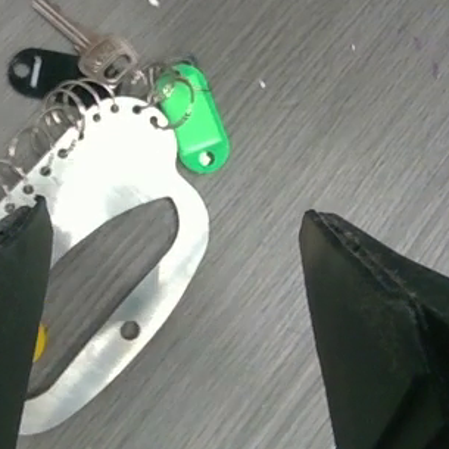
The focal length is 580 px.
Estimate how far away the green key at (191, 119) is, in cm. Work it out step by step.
Physical span ≈ 2.0 cm
Opposite edges: (173, 126), (216, 110)
Span in pixels = √((216 − 173)² + (126 − 110)²) = 46 px
Depth = focal length × physical span ÷ span in pixels = 580 × 2.0 ÷ 46 = 25.2 cm
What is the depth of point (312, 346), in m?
0.253
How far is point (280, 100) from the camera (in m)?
0.265
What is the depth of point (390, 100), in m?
0.274
